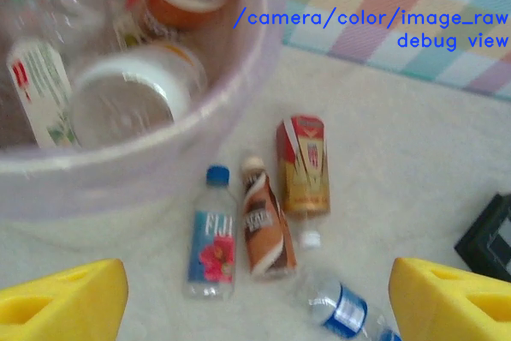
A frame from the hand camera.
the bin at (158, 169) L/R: left
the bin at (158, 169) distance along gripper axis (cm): 9.4
